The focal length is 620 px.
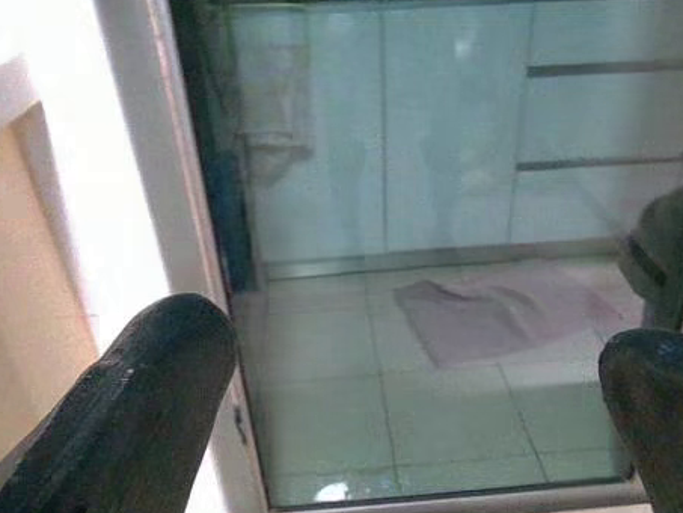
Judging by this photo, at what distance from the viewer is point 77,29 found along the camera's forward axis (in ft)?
1.312

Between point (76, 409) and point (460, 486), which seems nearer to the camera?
point (76, 409)

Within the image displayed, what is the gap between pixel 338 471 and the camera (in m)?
0.915

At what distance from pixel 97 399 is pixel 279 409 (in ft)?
2.653

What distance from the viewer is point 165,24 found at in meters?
0.449

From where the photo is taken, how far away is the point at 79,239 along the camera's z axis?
0.454m

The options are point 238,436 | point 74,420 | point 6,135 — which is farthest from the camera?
point 238,436

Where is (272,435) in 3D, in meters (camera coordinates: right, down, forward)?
(-0.097, 0.252, 0.850)

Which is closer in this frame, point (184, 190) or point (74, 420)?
point (74, 420)

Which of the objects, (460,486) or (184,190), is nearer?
(184,190)

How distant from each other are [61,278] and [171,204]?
98mm

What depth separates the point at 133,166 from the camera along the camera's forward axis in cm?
44.4

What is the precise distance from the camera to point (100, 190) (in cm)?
44.6

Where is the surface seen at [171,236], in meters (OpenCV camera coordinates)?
(-0.133, -0.014, 0.489)

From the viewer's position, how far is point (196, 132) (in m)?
0.512

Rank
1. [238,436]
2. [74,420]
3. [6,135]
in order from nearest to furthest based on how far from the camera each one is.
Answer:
[74,420] → [6,135] → [238,436]

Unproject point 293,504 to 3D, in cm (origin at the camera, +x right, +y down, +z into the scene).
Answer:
(-7.1, 36.9, 89.1)

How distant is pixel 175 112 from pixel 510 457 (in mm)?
724

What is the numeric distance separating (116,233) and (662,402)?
1.440 ft

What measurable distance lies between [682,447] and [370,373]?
0.818 metres

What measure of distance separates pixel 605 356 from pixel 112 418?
0.076 meters

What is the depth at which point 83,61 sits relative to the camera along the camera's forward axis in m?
0.408

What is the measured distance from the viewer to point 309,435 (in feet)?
2.922
